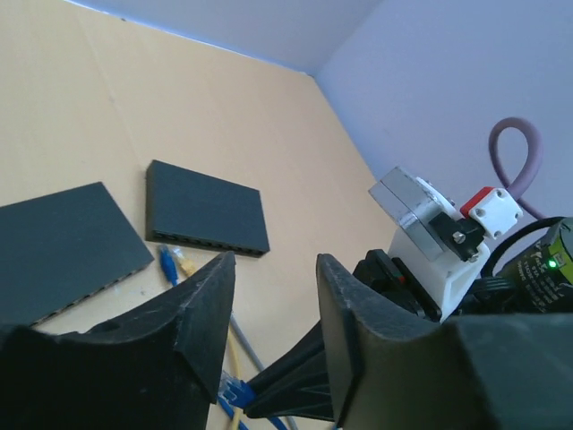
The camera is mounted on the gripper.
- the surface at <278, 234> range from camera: 21.0 in
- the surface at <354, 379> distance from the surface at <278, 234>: 18.5 in
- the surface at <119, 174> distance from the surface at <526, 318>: 17.1 in
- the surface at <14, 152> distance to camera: 13.3 in
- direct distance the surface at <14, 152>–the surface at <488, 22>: 32.8 in
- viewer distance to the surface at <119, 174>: 15.9 in
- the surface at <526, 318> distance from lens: 1.3 in
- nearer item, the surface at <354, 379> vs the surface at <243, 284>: the surface at <354, 379>
